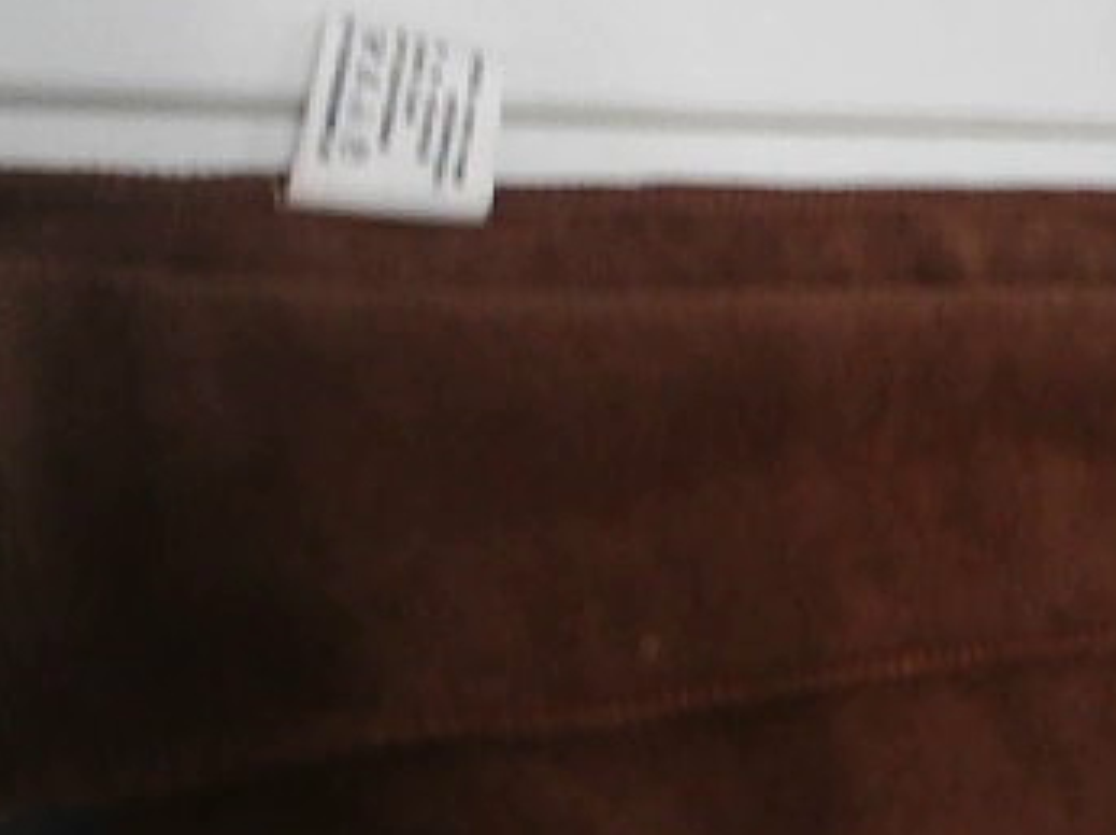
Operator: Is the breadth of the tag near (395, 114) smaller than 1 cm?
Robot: No
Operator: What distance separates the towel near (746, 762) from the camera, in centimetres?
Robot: 21.8 cm
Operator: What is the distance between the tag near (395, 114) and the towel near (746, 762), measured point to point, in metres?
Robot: 0.101 m
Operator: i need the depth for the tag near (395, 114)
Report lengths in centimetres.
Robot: 21.9 cm
